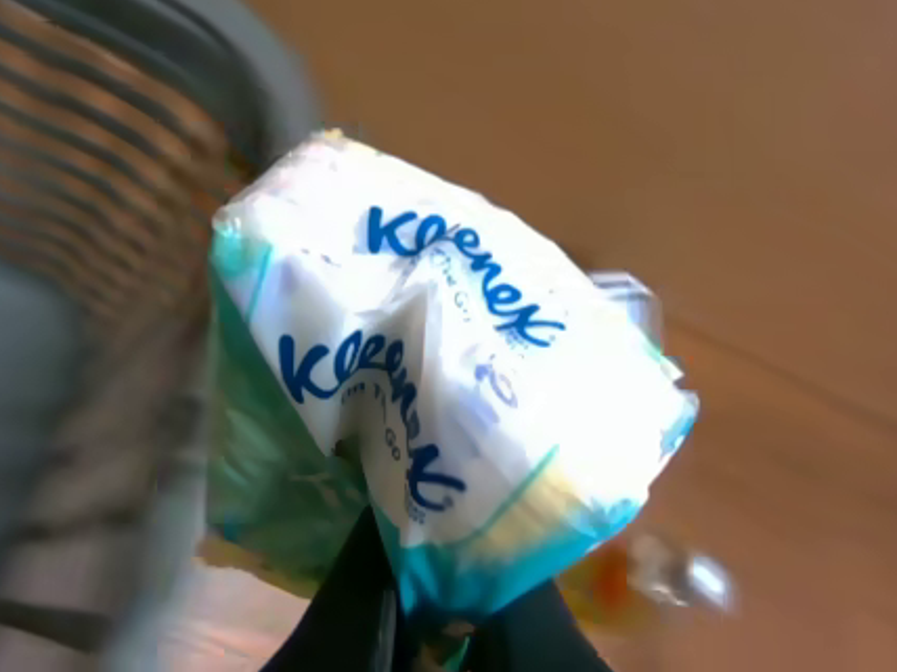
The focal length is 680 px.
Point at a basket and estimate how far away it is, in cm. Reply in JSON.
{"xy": [9, 153], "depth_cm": 31.5}
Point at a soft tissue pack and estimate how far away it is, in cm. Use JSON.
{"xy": [447, 413], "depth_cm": 6.9}
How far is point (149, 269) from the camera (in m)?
0.346
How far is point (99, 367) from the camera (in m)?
0.409
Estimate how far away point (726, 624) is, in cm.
65.7
